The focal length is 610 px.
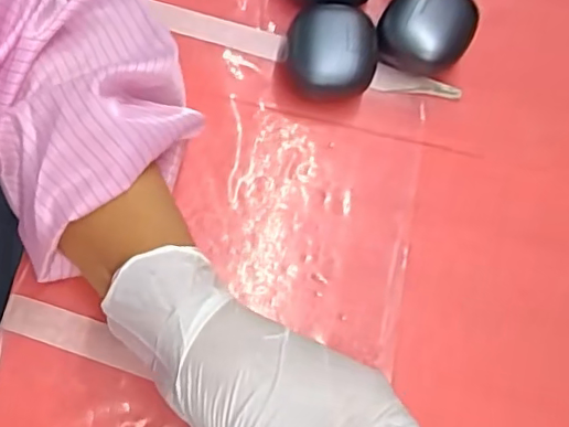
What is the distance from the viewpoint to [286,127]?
370 millimetres

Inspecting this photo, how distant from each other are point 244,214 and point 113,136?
10.6cm

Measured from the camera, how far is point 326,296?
333 millimetres

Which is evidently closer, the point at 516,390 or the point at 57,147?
the point at 57,147

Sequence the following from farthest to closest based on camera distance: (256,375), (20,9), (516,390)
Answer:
(516,390), (20,9), (256,375)

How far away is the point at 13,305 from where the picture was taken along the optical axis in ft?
0.975

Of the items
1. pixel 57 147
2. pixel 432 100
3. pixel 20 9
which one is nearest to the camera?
pixel 57 147

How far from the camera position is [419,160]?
37.7 cm

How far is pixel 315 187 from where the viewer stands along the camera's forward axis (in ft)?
1.173

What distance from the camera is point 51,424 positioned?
0.911 feet

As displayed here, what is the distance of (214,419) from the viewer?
213 mm

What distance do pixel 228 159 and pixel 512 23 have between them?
0.209 meters

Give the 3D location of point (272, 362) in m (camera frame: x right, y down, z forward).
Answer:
(-0.006, 0.054, 0.223)

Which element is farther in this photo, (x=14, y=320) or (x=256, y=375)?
(x=14, y=320)

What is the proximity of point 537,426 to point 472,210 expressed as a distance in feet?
0.375

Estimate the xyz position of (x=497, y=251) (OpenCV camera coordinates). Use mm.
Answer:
(109, 21, 365)

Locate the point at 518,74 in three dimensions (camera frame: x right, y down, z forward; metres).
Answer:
(0.135, -0.084, 0.422)

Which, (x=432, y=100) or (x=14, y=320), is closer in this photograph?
(x=14, y=320)

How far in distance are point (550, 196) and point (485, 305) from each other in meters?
0.078

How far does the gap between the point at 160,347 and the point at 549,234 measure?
0.780ft

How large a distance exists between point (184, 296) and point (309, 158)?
154mm

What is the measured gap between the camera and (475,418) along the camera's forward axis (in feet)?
1.077

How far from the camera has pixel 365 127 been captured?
0.379 m
